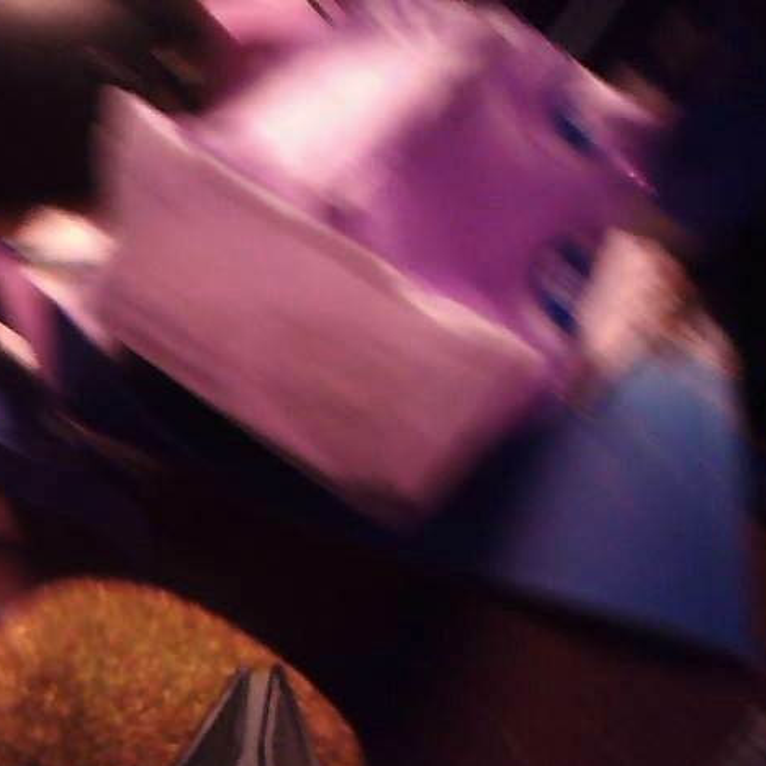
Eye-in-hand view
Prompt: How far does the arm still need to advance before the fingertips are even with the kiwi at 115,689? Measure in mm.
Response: 11 mm.

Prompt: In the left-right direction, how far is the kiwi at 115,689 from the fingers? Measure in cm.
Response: 2.4 cm to the left.

